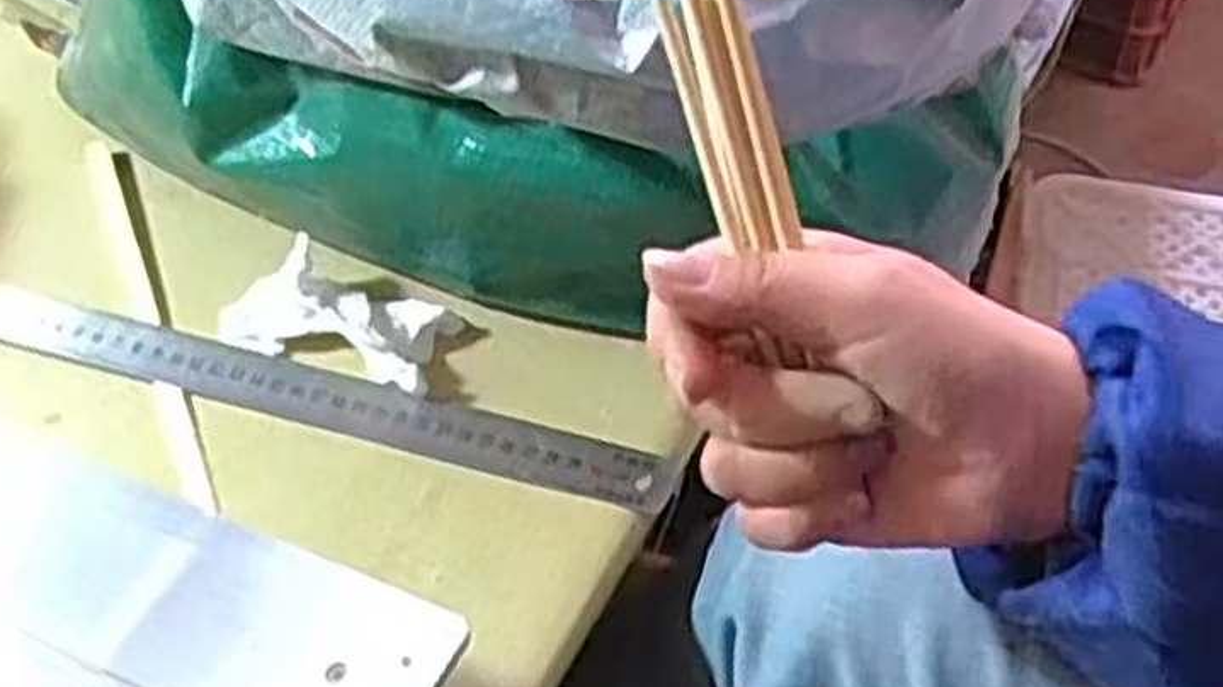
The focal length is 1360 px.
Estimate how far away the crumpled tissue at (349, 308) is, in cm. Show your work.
Edge pixels: (242, 293), (430, 387)
True size ≈ 9.4 cm
Size in pixels = √((430 − 242)² + (387 − 293)²) = 210 px
Depth = focal length × true size ÷ size in pixels = 1360 × 9.4 ÷ 210 = 60.9 cm
